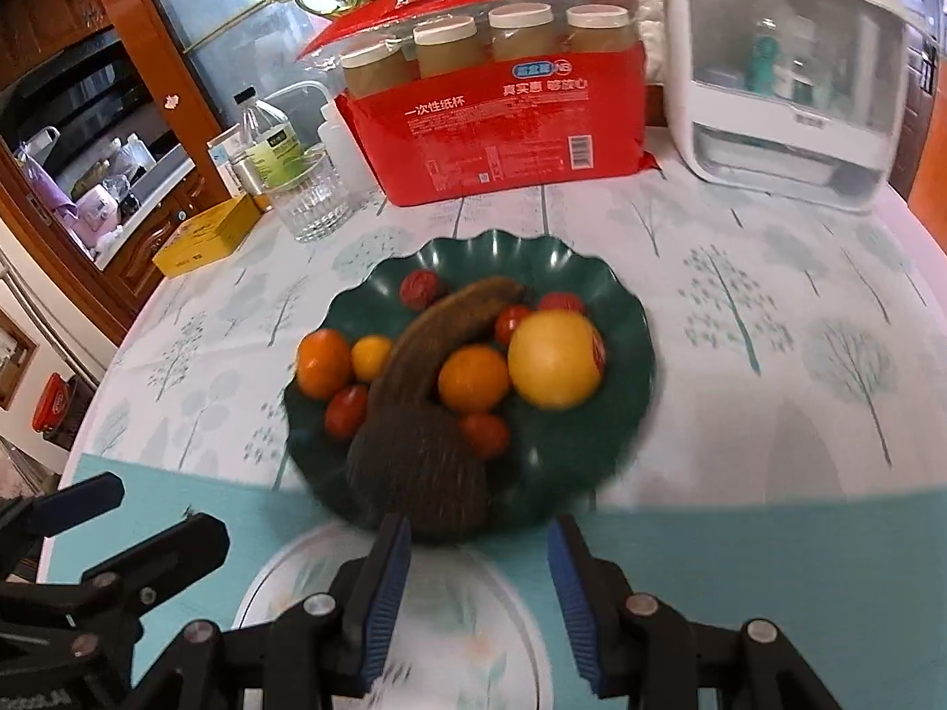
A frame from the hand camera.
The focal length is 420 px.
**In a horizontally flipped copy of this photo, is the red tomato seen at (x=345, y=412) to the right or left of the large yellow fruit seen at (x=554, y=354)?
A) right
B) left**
A

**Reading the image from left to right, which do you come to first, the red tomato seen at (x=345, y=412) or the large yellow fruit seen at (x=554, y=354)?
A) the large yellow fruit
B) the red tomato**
B

